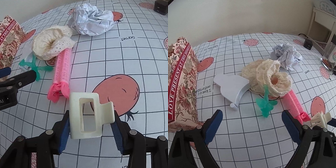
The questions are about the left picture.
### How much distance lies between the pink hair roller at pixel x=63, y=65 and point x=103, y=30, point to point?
roughly 4.1 in

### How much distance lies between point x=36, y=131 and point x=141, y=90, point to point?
roughly 7.1 in

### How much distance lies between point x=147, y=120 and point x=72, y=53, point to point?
roughly 6.9 in

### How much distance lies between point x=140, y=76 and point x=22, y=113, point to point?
roughly 8.8 in

